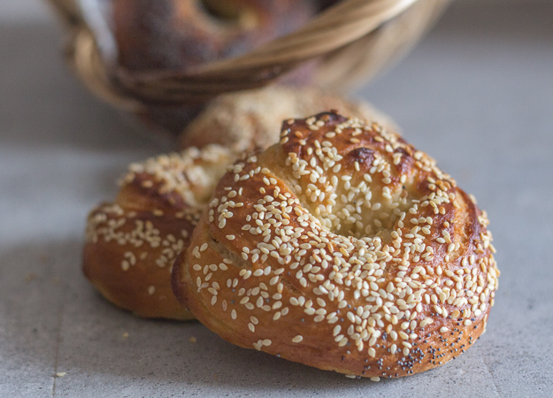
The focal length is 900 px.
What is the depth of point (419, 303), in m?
0.27
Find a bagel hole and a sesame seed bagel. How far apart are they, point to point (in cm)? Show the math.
Bagel hole: pixel (367, 214), depth ≈ 29.6 cm
Sesame seed bagel: pixel (342, 253), depth ≈ 27.6 cm
Difference across the image ≈ 1.5 cm
Depth difference = 29.6 − 27.6 = 2.0 cm
Distance = √(difference across the image² + depth difference²) = √(1.5² + 2.0²) = 2.5 cm
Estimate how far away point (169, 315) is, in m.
0.31
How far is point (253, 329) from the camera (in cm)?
27.2
